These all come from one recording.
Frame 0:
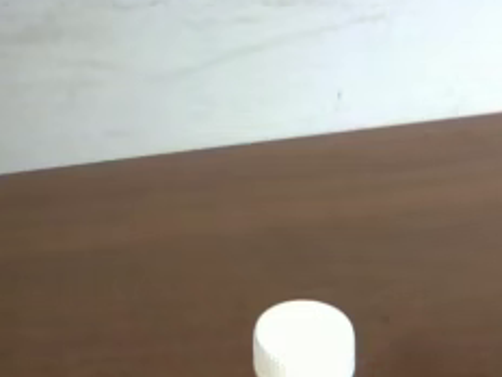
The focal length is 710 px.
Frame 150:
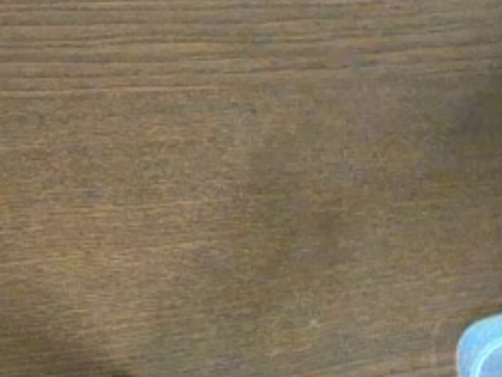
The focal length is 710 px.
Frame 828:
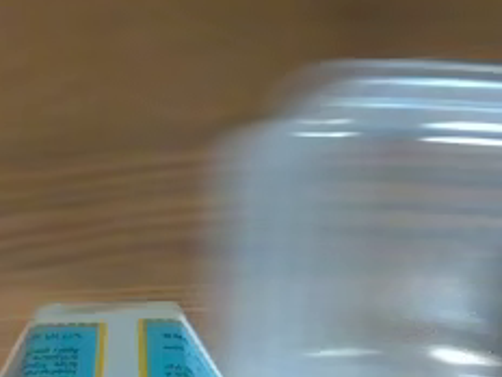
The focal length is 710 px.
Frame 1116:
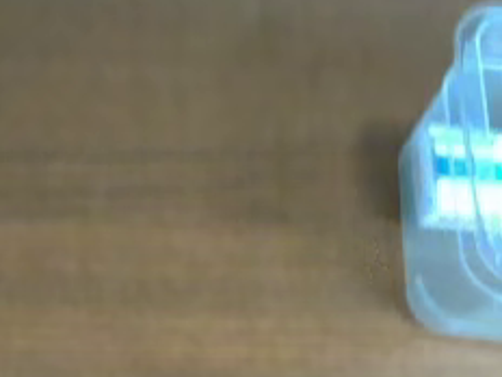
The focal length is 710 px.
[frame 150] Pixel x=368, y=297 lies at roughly 32cm from the camera.
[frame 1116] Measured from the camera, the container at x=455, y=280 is 34cm away.
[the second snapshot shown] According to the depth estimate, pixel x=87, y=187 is 30cm from the camera.
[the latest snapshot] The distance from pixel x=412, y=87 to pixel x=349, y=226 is 10cm.
